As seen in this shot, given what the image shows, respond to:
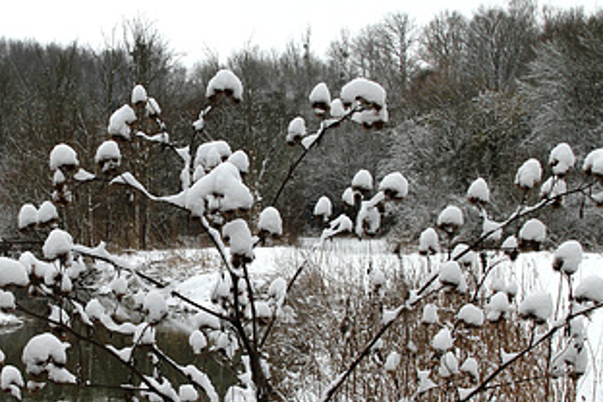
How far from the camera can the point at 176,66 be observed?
23.7 metres

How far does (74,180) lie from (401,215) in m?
19.1

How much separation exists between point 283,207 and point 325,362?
1620 centimetres

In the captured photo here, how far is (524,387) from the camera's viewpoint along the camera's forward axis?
3569mm

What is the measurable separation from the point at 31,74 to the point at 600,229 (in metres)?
23.5

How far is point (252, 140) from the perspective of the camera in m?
19.4

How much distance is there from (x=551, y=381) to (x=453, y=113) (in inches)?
655

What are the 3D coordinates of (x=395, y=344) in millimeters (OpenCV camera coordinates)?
(487, 764, 3891)

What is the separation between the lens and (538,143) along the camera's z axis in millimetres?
19398

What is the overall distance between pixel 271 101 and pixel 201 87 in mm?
2268

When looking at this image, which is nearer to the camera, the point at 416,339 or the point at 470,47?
the point at 416,339

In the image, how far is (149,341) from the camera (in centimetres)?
157

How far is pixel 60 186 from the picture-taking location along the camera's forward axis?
5.24ft

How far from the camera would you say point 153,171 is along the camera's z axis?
1852 centimetres

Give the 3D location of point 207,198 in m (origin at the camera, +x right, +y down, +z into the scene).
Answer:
(-0.16, 0.00, 1.26)

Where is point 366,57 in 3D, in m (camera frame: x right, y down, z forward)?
(3.21, -7.39, 39.40)

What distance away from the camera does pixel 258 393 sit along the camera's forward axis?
155 cm

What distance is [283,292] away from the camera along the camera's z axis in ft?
6.31

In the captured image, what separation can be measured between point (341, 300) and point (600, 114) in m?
14.8

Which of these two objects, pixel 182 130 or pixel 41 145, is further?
pixel 182 130

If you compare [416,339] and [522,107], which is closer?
[416,339]

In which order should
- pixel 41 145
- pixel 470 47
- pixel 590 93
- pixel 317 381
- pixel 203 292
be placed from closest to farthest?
pixel 317 381 < pixel 203 292 < pixel 41 145 < pixel 590 93 < pixel 470 47

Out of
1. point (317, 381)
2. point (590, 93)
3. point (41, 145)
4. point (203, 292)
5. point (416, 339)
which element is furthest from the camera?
point (590, 93)
